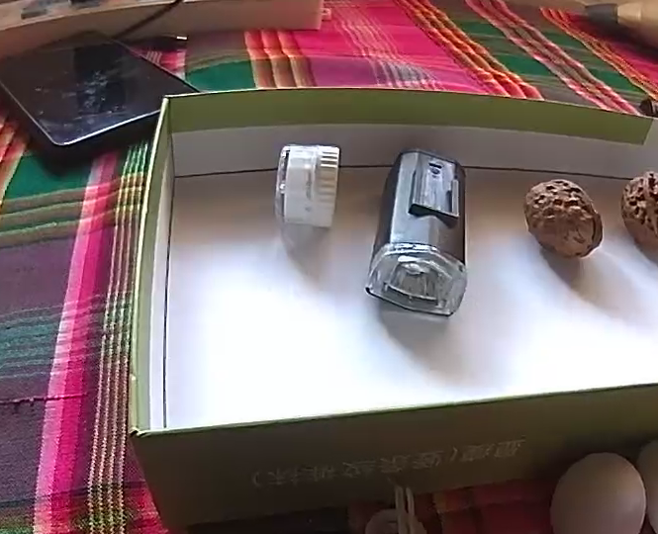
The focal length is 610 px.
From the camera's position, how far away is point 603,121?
0.790ft

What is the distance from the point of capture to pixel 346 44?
1.212ft

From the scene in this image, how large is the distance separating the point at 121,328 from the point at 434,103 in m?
0.14

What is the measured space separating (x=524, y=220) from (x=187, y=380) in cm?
13.8

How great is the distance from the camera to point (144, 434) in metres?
0.10

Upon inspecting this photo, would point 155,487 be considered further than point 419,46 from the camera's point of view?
No

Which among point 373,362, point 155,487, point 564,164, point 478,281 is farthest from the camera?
point 564,164

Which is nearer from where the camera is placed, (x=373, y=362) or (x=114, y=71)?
(x=373, y=362)

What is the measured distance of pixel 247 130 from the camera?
0.22m

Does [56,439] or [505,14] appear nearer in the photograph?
[56,439]

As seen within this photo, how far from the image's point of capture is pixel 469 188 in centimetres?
23.7

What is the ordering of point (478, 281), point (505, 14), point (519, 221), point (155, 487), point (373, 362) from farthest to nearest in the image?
point (505, 14) → point (519, 221) → point (478, 281) → point (373, 362) → point (155, 487)

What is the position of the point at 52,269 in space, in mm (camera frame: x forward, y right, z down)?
(194, -94, -4)

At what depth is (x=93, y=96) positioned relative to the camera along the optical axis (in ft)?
0.91

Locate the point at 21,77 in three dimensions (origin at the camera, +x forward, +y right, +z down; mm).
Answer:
(301, -171, -115)

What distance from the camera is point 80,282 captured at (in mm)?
188

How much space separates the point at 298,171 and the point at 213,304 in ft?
0.16

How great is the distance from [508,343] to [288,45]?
253 millimetres

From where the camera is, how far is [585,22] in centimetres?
51.2

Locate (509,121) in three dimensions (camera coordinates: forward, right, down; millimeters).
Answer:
(237, 70, -62)

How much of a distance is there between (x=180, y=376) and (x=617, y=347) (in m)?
0.13

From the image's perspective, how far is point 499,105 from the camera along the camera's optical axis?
23.2 centimetres

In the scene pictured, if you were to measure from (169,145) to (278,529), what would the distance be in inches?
5.69
